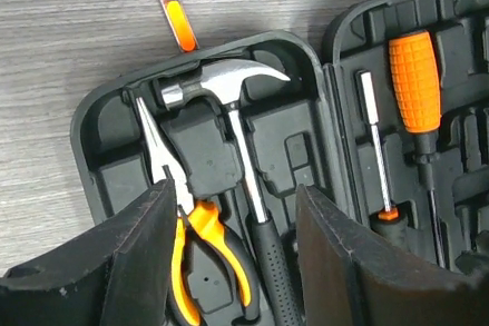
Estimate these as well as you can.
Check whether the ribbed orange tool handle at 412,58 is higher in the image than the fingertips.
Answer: yes
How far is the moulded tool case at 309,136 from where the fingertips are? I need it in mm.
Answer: 126 mm
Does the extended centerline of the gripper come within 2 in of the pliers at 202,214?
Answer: no
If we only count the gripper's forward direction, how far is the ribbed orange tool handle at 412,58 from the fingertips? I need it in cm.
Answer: 12.7 cm
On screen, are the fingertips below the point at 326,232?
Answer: no
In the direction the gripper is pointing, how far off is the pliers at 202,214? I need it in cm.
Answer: 5.0 cm
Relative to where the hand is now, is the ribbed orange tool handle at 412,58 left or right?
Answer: right
